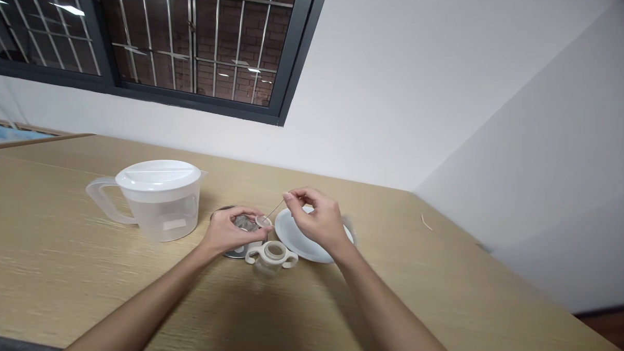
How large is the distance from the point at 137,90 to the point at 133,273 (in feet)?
3.21

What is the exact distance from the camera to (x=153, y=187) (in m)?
0.23

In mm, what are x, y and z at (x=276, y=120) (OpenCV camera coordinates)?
(-167, -348, 736)

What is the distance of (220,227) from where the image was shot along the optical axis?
24.3 cm

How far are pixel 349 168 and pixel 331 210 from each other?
0.95 meters

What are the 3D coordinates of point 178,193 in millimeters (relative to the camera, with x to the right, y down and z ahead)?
(-247, 45, 252)

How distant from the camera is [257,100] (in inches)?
59.34

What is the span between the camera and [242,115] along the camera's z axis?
0.69 m

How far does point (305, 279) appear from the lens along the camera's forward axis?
0.35 meters

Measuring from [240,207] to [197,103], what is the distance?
2.490 feet

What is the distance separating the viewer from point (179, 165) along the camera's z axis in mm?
270

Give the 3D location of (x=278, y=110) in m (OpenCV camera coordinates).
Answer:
(-0.157, -0.409, 0.736)

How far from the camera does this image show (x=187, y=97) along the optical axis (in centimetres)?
60.9

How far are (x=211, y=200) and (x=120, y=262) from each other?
0.27 m

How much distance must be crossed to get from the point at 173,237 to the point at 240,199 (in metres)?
0.25

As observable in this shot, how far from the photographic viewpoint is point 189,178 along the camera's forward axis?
0.849ft

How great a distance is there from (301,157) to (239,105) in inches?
21.43

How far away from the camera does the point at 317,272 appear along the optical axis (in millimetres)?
376
